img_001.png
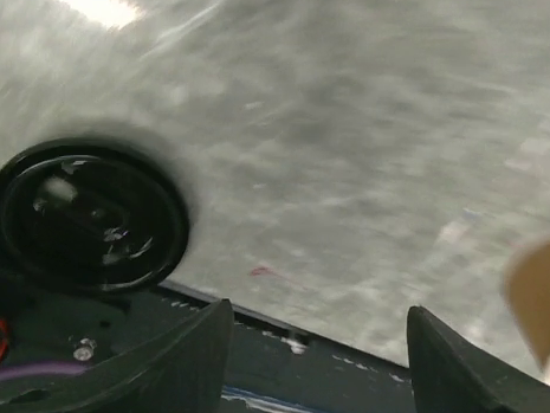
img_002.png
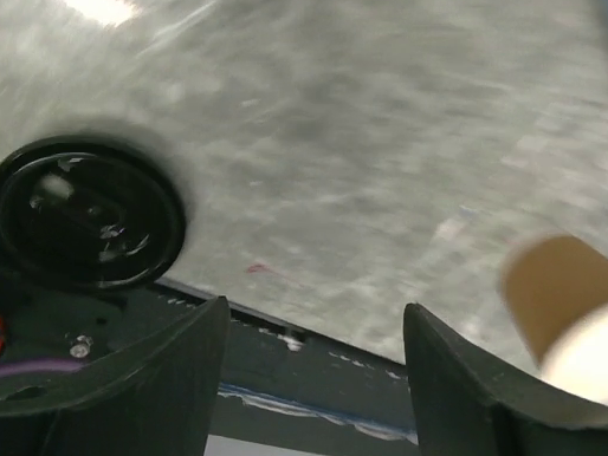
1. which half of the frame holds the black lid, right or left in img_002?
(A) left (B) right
A
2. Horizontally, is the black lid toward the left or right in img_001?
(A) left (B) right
A
